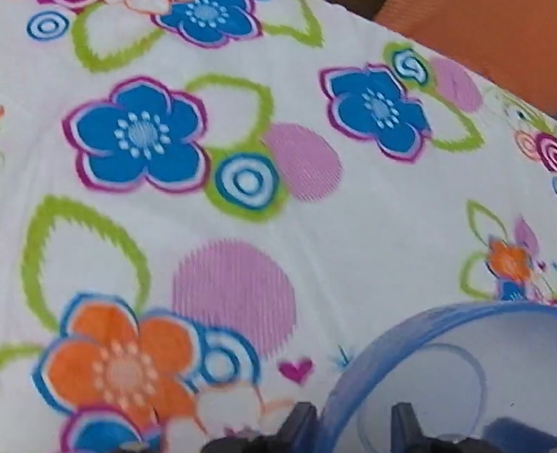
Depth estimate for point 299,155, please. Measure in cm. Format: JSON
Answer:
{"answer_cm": 30}
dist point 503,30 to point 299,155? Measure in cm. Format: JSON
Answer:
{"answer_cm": 65}
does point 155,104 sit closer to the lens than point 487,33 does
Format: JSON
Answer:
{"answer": true}
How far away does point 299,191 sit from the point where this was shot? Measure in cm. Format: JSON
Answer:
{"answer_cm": 29}
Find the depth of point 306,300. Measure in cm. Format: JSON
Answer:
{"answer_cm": 26}
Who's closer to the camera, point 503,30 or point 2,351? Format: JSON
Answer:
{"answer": "point 2,351"}
